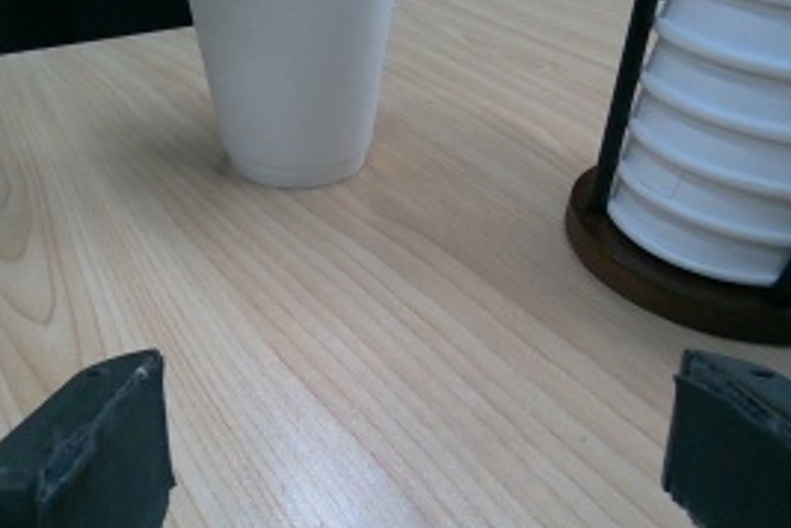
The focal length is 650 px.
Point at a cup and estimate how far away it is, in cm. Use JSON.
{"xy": [294, 43], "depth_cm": 22.0}
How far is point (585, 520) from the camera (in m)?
0.15
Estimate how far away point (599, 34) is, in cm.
42.3
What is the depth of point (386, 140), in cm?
29.3
